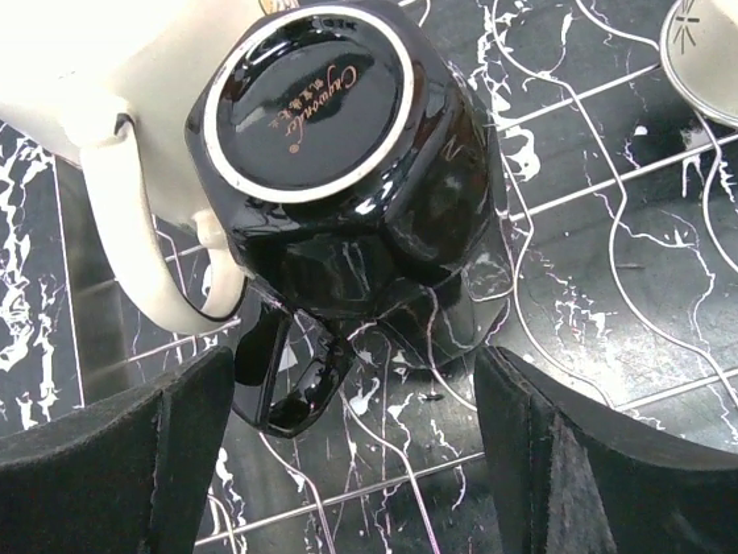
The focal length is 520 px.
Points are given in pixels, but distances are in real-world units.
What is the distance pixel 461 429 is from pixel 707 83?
16.9 centimetres

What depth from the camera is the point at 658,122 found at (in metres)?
0.251

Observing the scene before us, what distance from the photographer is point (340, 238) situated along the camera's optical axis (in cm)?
10.9

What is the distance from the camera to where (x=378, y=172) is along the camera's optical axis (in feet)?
0.340

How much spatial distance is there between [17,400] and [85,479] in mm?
285

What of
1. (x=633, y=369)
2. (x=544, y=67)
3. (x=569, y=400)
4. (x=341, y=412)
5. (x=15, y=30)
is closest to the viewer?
(x=569, y=400)

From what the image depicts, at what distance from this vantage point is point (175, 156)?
0.164 meters

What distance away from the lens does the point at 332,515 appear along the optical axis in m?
0.239

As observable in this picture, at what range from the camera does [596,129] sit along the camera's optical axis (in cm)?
25.8

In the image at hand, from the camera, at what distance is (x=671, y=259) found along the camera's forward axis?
232mm

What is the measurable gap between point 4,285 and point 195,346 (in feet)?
0.474

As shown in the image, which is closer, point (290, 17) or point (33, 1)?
point (290, 17)

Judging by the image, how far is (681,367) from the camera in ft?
0.717

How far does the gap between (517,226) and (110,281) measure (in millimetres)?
232

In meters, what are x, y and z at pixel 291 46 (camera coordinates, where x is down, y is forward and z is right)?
(-0.052, 0.118, -0.017)

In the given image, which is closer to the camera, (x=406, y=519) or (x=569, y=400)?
(x=569, y=400)

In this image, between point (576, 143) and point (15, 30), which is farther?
point (576, 143)

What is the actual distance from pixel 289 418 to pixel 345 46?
113 mm

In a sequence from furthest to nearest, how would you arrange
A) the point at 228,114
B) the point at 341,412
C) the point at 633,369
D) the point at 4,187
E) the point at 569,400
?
the point at 4,187, the point at 341,412, the point at 633,369, the point at 228,114, the point at 569,400

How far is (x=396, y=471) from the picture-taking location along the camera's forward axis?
0.237 m

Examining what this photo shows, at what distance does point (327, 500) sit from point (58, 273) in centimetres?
21.4

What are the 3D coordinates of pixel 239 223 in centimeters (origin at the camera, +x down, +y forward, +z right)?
(-1.1, 11.3, -2.8)

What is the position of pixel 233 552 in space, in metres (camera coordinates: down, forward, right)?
(0.133, 0.245, -0.065)
